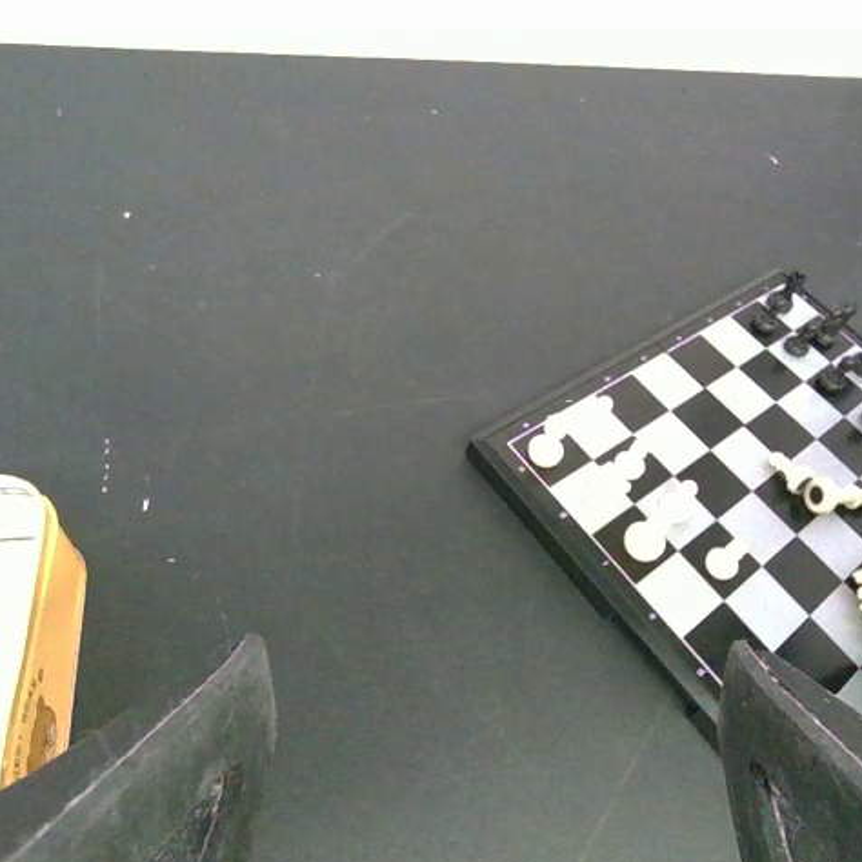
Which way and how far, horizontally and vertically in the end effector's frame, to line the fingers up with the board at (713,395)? 12.3 centimetres to the right and 8.5 centimetres down.
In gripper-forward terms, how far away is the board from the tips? About 31.8 centimetres.
